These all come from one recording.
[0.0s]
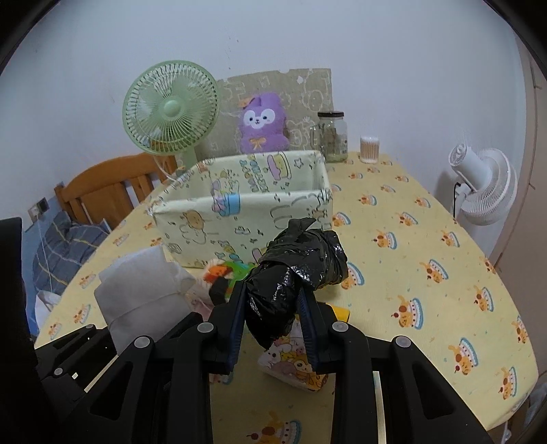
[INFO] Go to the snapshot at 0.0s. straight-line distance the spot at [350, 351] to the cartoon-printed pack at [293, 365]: 9 cm
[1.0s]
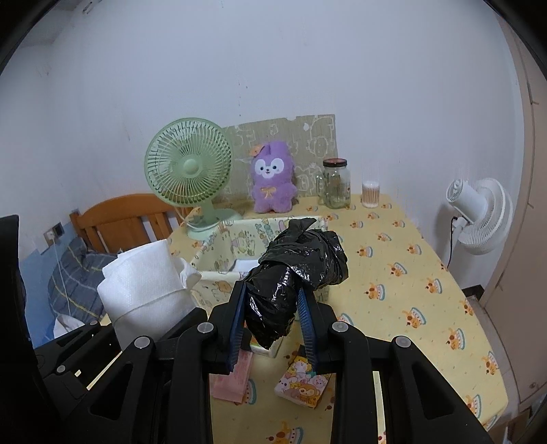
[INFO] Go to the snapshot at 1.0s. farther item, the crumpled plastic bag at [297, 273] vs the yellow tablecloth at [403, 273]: the yellow tablecloth
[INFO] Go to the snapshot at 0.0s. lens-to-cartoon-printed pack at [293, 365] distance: 13 cm
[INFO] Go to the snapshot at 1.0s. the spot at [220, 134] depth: 44 cm
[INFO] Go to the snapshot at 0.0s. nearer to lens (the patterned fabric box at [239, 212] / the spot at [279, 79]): the patterned fabric box at [239, 212]
